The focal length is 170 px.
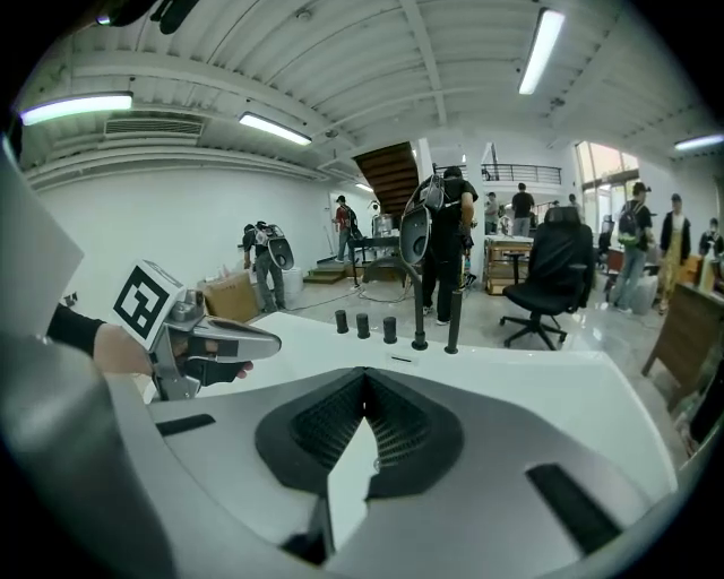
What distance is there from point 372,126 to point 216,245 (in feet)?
11.006

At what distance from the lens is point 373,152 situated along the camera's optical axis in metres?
3.042

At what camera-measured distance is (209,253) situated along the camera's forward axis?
220.8 centimetres

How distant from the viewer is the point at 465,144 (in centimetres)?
203.8

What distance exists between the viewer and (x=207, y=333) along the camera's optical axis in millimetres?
138

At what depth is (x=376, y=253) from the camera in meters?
3.783

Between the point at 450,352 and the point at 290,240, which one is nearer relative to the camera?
the point at 450,352

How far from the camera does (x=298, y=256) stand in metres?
3.874

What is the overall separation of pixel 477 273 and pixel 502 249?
727 mm

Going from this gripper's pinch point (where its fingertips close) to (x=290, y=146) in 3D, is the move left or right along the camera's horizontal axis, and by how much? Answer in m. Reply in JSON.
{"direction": "left", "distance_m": 1.407}

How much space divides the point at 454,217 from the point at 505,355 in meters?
1.166

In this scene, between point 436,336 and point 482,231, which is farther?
point 482,231

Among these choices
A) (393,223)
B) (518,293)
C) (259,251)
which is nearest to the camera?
(518,293)

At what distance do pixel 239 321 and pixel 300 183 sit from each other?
3.427 m

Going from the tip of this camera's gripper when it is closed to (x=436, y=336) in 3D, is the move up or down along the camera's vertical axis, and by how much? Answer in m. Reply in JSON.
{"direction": "down", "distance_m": 0.420}

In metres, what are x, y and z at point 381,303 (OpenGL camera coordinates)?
(0.248, -0.251, -2.328)

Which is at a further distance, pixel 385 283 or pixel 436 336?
pixel 385 283

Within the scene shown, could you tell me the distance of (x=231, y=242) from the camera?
2.520m

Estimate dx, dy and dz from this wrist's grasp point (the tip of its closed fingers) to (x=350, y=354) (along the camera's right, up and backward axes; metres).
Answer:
(-0.044, -0.209, -0.514)

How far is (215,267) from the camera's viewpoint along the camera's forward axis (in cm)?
230.9

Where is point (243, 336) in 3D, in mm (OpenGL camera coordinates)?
(-136, -58, -167)

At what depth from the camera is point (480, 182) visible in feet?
7.013

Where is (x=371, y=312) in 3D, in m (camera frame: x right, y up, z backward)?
(0.099, -0.343, -2.126)

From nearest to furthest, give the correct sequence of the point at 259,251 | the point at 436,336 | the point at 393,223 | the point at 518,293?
1. the point at 518,293
2. the point at 436,336
3. the point at 259,251
4. the point at 393,223

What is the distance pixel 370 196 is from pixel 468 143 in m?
3.660

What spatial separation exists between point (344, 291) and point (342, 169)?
3215 mm

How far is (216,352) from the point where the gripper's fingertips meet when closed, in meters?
0.153
